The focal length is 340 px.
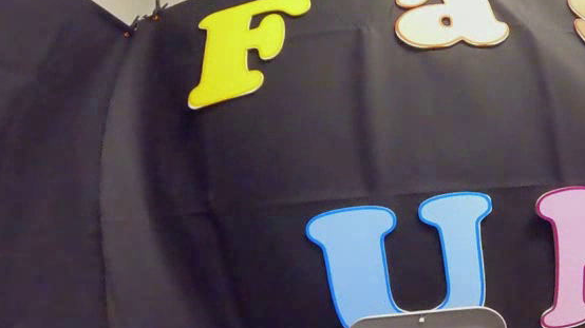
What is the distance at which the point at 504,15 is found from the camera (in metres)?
0.589

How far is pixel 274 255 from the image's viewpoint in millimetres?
661

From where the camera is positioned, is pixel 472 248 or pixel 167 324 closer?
pixel 472 248

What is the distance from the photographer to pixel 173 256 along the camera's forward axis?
700mm

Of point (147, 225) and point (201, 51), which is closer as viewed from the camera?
point (147, 225)

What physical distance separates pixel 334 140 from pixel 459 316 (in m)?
0.442

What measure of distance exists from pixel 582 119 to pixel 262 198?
668 mm

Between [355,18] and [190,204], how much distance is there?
1.920ft

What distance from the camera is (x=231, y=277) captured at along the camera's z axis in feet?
2.249

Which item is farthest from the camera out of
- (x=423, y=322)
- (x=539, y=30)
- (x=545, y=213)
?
(x=539, y=30)

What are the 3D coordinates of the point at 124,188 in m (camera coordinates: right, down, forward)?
(-0.391, 0.038, 0.708)

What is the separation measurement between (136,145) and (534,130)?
0.856 meters

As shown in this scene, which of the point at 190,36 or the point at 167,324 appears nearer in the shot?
the point at 167,324

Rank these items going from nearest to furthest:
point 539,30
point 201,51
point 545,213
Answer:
point 545,213, point 539,30, point 201,51

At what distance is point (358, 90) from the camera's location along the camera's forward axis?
0.670 metres

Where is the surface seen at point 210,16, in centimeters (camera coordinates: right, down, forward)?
(-26.6, -48.1, 87.2)

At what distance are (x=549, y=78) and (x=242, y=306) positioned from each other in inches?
33.41

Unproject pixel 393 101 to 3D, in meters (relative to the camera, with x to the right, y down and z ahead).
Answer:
(0.189, -0.144, 0.638)

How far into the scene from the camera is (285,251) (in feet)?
2.144

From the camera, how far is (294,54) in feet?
2.438

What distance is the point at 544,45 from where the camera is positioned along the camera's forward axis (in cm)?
53.9

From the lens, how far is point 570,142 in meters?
0.478

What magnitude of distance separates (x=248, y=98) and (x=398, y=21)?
0.378 metres
